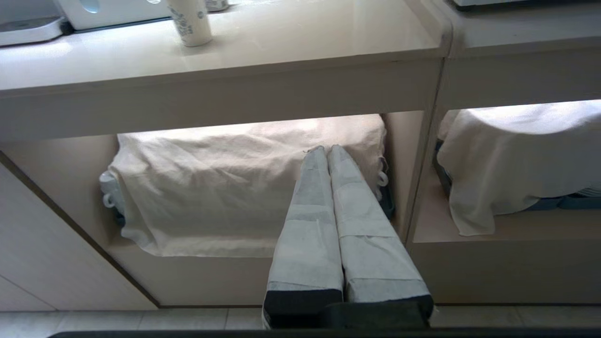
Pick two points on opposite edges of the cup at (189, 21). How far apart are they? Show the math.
Real size ≈ 5.6 cm
Edges: (174, 24), (208, 18)
Size in the image = √((208 - 174)² + (24 - 18)²) = 35 px
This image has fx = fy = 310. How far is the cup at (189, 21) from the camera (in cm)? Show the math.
Depth = focal length × real size / size in the image = 310 × 5.6 / 35 = 49.6 cm
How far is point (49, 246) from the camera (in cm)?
81.5
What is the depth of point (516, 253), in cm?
77.9
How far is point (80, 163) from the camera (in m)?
0.773
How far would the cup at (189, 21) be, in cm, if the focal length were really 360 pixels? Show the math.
Depth = focal length × real size / size in the image = 360 × 5.6 / 35 = 57.6 cm
